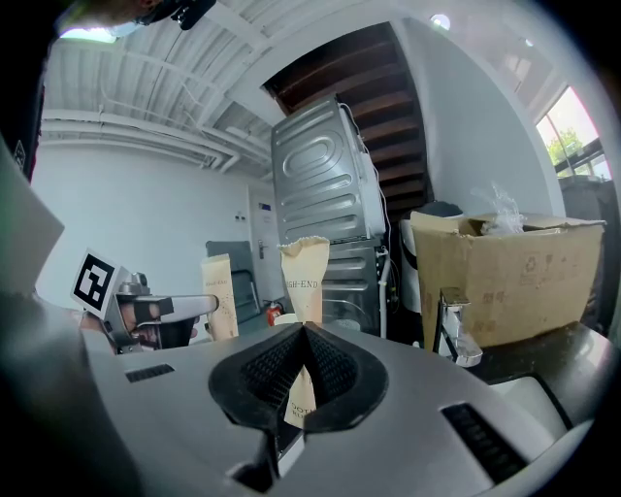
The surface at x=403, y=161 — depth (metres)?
Roughly 1.440 m.

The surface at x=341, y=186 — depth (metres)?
Roughly 0.614 m.

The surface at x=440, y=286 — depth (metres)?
Roughly 0.299 m.

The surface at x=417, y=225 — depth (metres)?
Roughly 0.576 m.

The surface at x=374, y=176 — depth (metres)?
Roughly 0.692 m.

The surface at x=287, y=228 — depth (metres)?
Roughly 0.780 m.

